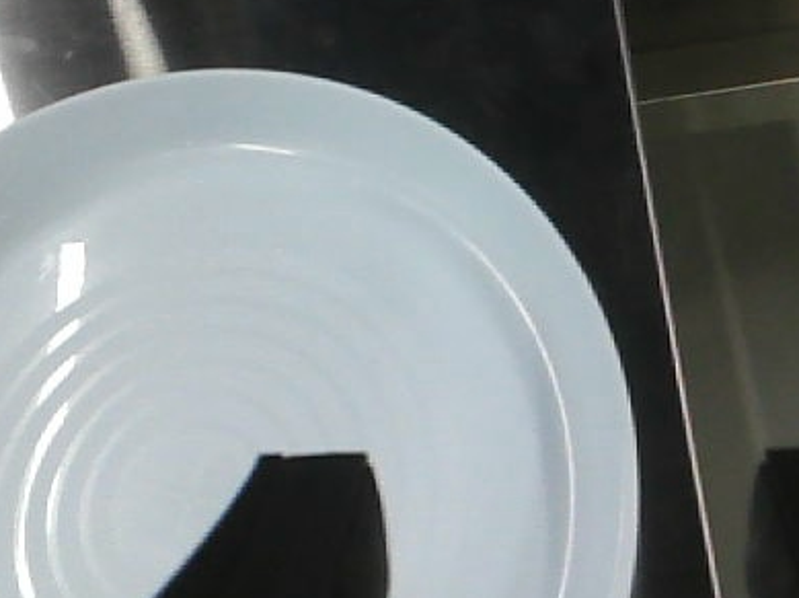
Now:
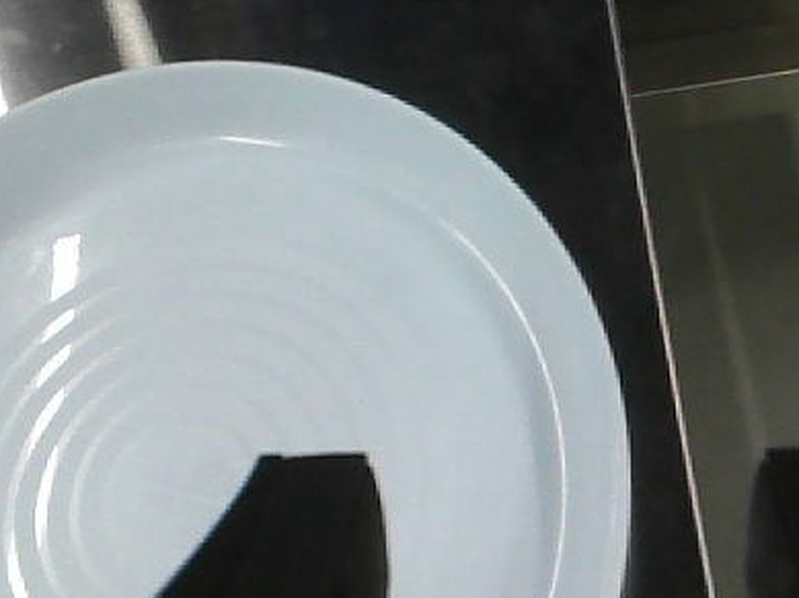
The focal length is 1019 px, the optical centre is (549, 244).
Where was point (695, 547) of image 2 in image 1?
[702, 554]
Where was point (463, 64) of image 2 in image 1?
[470, 72]
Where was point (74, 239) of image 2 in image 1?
[79, 247]
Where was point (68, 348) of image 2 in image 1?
[78, 353]
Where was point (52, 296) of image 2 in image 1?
[60, 304]
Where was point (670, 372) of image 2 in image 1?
[677, 379]
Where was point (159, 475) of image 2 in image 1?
[167, 481]
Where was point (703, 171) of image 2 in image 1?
[707, 178]
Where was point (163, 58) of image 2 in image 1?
[170, 67]
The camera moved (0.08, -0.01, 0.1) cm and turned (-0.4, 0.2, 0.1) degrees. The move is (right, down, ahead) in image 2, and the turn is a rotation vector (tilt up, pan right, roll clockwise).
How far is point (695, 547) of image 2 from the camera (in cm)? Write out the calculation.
Match in image 1: (702, 554)
Lens distortion: small
With the camera's turn undone = (702, 554) rotated by (0.4, -0.2, -0.1) degrees = (699, 546)
Parallax in x = 699 - 695 = 4 px, too small to triangulate
Depth by eye ~ 20.6 cm
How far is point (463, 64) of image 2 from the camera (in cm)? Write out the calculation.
Match in image 1: (470, 72)
Lens distortion: small
With the camera's turn undone = (470, 72) rotated by (0.4, -0.2, -0.1) degrees = (466, 65)
Parallax in x = 466 - 463 = 3 px, too small to triangulate
Depth by eye ~ 25.0 cm
